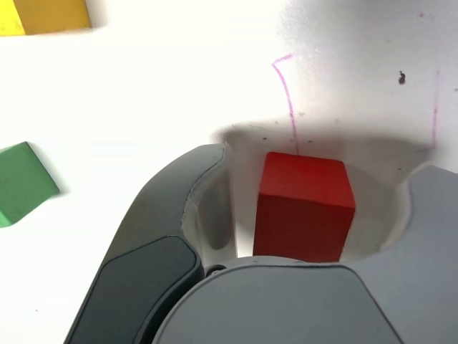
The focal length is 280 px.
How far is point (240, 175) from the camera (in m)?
0.160
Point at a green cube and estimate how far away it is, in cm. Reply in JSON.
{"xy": [27, 184], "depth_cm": 18.1}
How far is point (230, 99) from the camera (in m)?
0.139
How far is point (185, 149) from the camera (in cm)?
15.9
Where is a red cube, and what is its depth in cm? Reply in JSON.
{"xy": [305, 201], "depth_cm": 11.4}
